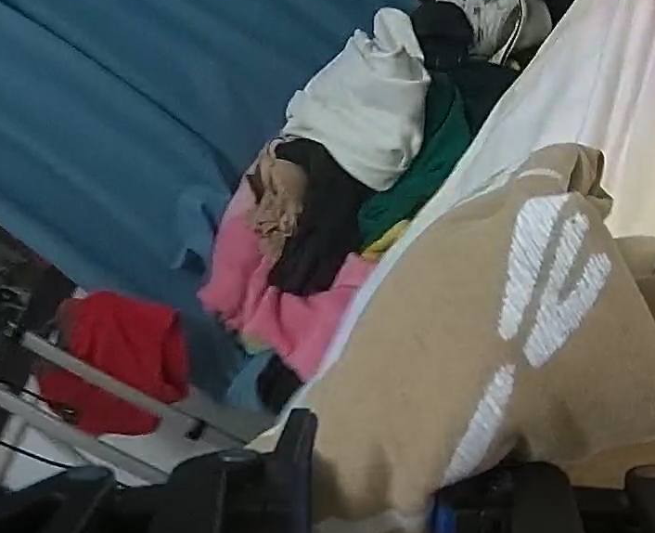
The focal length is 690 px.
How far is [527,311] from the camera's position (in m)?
0.103

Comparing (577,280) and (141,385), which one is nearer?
(577,280)

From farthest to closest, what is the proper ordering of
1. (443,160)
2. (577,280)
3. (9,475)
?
(9,475) → (443,160) → (577,280)

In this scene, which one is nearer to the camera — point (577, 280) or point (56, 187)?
point (577, 280)

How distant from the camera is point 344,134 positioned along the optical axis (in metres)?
1.123

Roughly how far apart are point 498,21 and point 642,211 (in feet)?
2.830

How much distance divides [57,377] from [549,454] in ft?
4.257

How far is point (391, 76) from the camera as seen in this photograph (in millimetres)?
1054

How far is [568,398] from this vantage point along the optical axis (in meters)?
0.101

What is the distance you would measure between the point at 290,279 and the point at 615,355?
113.3 cm

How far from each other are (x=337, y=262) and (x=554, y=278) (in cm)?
107.5

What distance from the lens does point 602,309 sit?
100 mm

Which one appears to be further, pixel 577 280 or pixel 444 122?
pixel 444 122

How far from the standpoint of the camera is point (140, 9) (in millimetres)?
1436

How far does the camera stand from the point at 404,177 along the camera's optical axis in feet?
3.596

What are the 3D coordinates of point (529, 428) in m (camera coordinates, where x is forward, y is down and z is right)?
(0.101, 0.025, 0.031)

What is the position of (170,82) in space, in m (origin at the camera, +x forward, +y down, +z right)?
(1.490, -0.412, -0.355)

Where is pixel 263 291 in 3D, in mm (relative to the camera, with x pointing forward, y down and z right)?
(1317, 46, -123)

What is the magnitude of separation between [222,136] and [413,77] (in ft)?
2.012

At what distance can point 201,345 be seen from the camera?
1416 millimetres

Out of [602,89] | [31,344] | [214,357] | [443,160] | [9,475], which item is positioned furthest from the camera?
[9,475]

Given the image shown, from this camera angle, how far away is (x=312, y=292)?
47.93 inches

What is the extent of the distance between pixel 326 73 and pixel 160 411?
71.2cm
